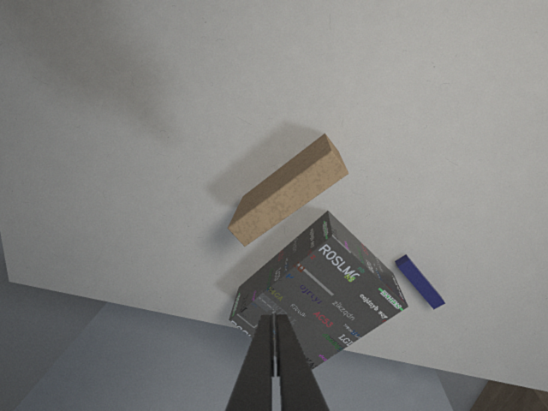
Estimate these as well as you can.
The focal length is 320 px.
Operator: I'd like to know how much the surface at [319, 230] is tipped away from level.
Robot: 90°
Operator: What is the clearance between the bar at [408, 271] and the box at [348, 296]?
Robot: 1.1 cm
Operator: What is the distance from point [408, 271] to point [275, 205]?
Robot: 21.1 cm
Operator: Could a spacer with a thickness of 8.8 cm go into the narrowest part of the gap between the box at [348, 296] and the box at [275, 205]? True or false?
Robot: False
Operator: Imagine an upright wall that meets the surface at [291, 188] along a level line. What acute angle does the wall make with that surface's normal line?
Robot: 1°
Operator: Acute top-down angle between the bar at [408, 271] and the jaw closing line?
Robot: 50°
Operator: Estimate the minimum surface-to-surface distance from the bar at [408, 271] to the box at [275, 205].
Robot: 15.9 cm
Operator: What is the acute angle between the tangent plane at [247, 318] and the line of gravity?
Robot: 90°
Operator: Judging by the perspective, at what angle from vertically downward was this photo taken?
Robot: 23°
